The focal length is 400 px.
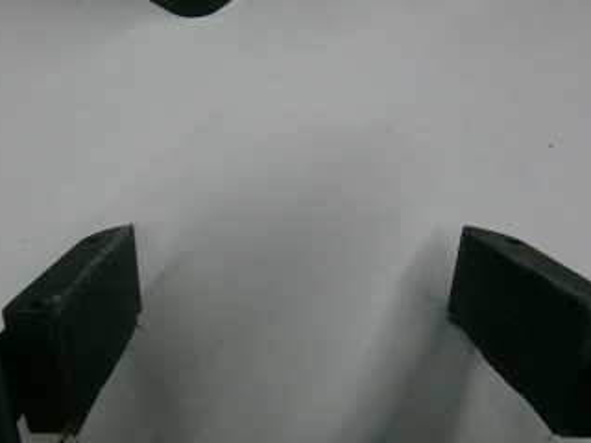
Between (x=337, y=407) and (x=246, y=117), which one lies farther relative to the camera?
(x=246, y=117)

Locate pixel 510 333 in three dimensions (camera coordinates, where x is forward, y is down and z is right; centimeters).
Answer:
(7.6, 2.0, 3.9)

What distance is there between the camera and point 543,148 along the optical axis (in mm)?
138

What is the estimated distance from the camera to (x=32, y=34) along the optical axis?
0.15m

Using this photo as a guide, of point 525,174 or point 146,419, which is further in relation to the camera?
point 525,174

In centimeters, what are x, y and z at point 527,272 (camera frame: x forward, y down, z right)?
(7.2, 0.9, 4.0)

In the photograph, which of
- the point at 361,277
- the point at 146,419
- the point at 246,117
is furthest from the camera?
the point at 246,117

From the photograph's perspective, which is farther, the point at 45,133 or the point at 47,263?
the point at 45,133

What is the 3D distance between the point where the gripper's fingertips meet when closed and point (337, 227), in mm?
15

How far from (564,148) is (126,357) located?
14.9 centimetres

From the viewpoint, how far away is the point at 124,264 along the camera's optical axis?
8.3cm

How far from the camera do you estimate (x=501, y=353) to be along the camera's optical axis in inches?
3.08

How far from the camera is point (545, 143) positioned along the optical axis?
13.9 cm

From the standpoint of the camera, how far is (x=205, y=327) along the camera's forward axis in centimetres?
10.3

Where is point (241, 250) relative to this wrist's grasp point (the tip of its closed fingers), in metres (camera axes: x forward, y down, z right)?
(0.000, 0.001, -0.015)

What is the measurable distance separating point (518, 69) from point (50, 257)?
0.17 meters

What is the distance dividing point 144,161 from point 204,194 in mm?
24

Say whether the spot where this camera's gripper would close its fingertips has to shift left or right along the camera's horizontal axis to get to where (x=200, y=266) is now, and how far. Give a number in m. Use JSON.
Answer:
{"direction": "left", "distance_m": 0.026}

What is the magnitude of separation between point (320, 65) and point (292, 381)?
0.11m

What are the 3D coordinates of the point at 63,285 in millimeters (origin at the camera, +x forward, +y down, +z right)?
(63, 11, -38)

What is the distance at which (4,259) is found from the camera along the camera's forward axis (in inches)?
4.24

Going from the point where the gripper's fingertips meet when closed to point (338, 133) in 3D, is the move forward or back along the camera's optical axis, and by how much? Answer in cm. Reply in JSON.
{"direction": "forward", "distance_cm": 2.2}

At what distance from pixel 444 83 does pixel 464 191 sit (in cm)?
4.6

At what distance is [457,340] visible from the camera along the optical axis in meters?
0.10

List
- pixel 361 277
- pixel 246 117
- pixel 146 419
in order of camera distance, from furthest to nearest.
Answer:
pixel 246 117 > pixel 361 277 > pixel 146 419

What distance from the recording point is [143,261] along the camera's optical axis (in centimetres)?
11.2
